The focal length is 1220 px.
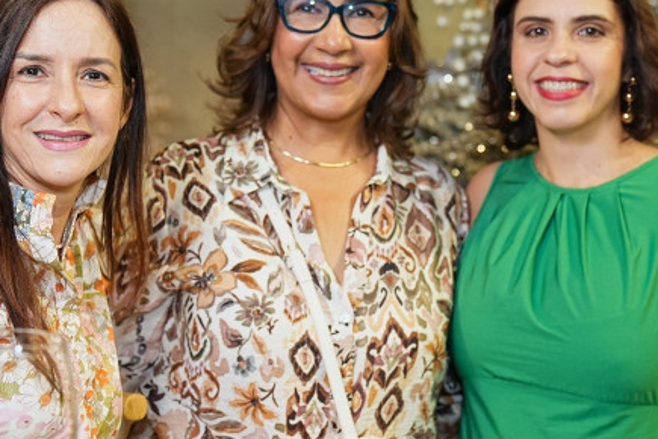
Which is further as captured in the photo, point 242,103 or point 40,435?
point 242,103

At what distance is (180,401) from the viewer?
84.1 inches

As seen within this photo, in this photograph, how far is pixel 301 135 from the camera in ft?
7.65

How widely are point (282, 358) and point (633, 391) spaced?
592mm

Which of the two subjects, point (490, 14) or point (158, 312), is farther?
point (490, 14)

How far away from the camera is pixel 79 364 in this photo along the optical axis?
178 centimetres

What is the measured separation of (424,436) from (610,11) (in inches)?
32.7

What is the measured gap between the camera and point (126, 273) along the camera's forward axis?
84.0 inches

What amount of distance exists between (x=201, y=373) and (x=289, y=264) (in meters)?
0.24

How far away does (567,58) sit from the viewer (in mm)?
2134

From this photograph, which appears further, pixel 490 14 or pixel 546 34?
pixel 490 14

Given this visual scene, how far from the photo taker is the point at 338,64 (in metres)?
2.25

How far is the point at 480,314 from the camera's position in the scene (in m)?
2.18

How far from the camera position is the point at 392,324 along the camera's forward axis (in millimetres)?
2139

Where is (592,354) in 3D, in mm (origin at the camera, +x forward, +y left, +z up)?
(2051, -441, -227)

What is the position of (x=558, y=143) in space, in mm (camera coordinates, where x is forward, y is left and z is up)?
(2241, -420, 139)

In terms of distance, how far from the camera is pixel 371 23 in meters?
2.29

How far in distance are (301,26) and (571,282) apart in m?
0.68

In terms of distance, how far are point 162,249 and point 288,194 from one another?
247 mm

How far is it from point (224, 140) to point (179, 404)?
512 millimetres

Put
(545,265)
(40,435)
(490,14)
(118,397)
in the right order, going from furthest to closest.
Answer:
(490,14) > (545,265) > (118,397) > (40,435)

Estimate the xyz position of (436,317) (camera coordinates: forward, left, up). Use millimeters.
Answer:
(2209, -194, -177)

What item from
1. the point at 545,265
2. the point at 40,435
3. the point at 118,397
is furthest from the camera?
the point at 545,265
